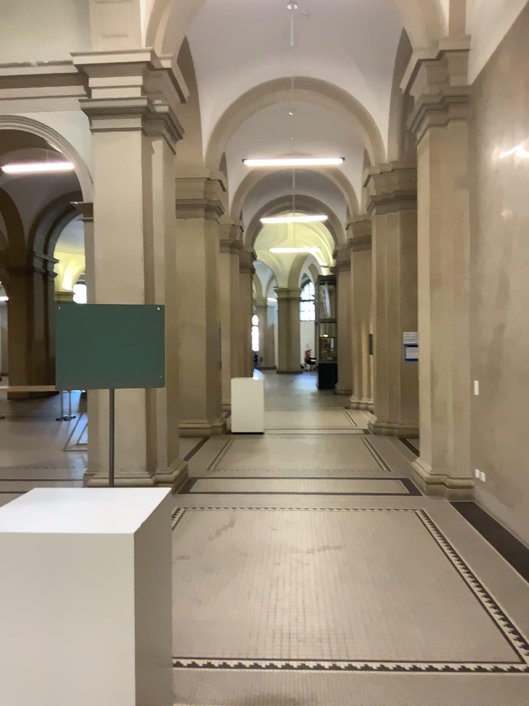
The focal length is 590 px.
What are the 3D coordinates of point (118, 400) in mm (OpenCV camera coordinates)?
(-696, 262, 2818)

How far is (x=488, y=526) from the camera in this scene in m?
4.92

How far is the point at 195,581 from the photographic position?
12.9 feet

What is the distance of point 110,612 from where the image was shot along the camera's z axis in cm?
196

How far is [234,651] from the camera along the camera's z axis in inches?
121

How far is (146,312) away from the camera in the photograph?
9.42 ft

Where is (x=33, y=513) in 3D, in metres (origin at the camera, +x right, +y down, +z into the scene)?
(-0.83, 0.60, 2.12)

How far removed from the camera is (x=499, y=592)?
3715 millimetres

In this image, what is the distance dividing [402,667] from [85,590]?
1.73 metres

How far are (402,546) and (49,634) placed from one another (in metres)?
3.20

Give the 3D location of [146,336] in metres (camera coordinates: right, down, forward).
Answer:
(-0.57, -0.04, 2.84)

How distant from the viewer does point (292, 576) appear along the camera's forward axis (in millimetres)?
4016

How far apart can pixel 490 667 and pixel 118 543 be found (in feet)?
6.66

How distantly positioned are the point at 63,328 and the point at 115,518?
1048mm

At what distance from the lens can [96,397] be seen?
109 inches

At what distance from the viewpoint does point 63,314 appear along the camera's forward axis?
2750mm
